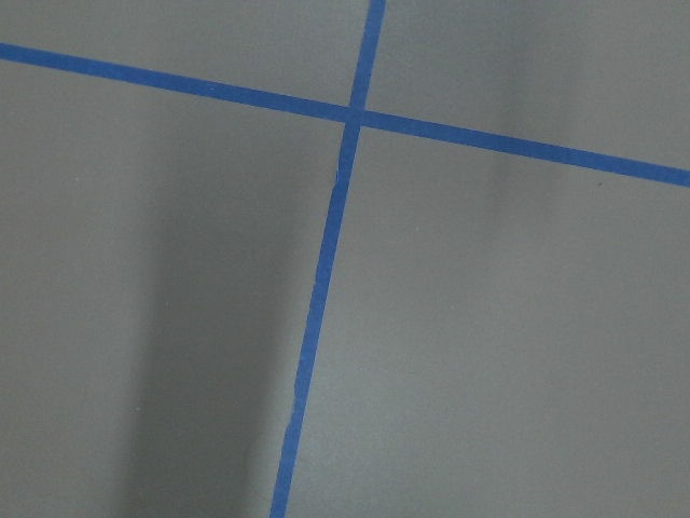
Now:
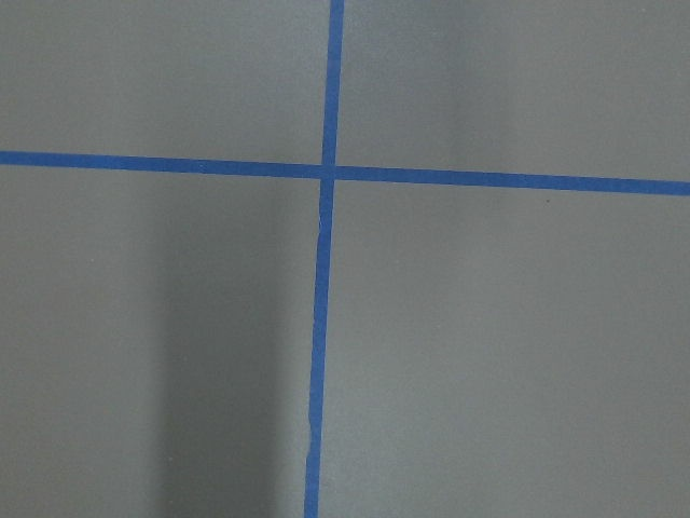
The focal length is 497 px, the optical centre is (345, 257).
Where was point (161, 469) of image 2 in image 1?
[127, 417]
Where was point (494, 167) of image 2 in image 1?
[545, 138]
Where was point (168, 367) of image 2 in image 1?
[149, 309]
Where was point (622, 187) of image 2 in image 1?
[687, 181]
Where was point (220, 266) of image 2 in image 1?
[219, 205]
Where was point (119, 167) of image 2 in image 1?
[120, 78]
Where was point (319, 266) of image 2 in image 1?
[330, 221]
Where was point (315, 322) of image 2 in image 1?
[316, 283]
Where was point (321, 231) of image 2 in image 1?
[338, 183]
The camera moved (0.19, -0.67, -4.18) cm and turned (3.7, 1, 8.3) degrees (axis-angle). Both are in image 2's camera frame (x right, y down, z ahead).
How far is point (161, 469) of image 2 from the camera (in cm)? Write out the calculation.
Match in image 1: (127, 417)
Lens distortion: small
Without the rotation = (127, 417) rotated by (-3.7, -1, -8.3) degrees = (140, 486)
Shift in x = 140 - 161 = -21 px
Pixels from centre = 140 - 345 = -205 px
Depth = (focal length * move right - pixels from centre * move ahead) / shift = (497 * 0.19 - (-205) * (-4.18)) / (-21) = (94.43 - 856.9) / (-21) = -762.47 / (-21) = 36.3 cm
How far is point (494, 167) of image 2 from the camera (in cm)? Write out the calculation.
Match in image 1: (545, 138)
Lens distortion: small
Without the rotation = (545, 138) rotated by (-3.7, -1, -8.3) degrees = (516, 146)
Shift in x = 516 - 494 = 22 px
Pixels from centre = 516 - 345 = 171 px
Depth = (focal length * move right - pixels from centre * move ahead) / shift = (497 * 0.19 - 171 * (-4.18)) / 22 = (94.43 - (-714.78)) / 22 = 809.21 / 22 = 36.8 cm
